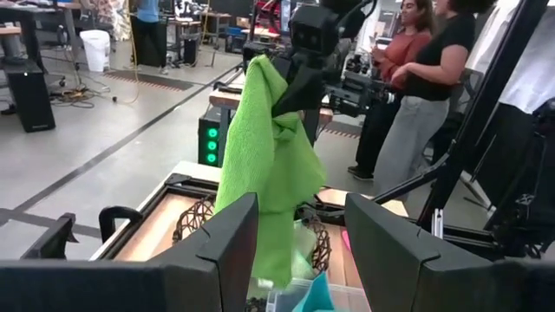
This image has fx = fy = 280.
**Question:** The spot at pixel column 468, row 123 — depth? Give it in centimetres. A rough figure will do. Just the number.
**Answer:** 63

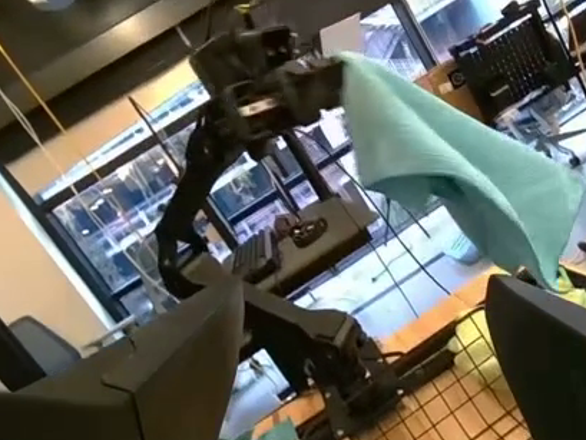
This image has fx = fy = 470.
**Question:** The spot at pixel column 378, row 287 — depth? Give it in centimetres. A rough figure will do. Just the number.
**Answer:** 315

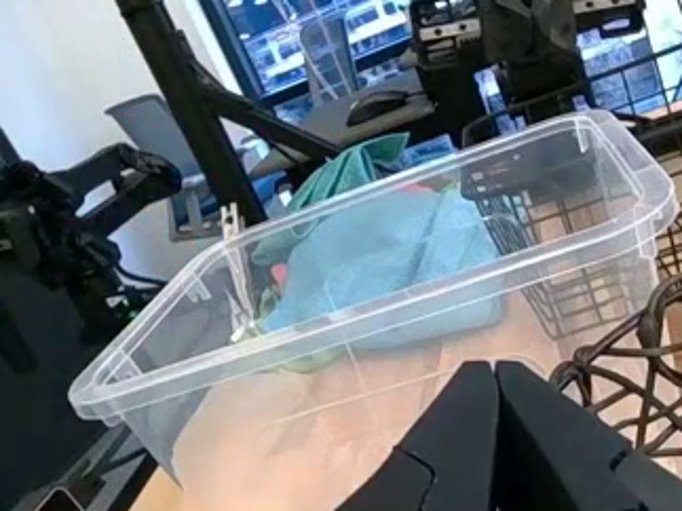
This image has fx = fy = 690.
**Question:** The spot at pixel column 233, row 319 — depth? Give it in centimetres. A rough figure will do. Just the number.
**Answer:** 42

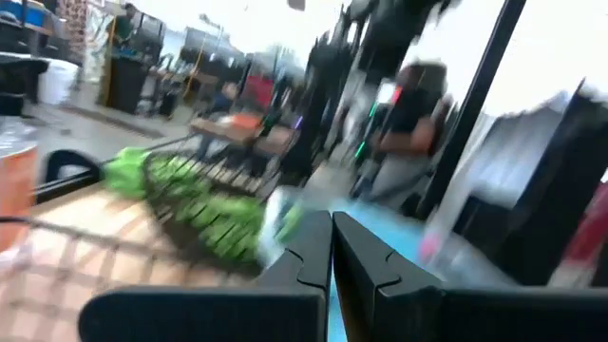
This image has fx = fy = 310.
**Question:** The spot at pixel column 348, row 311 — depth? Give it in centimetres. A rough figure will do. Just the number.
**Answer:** 8

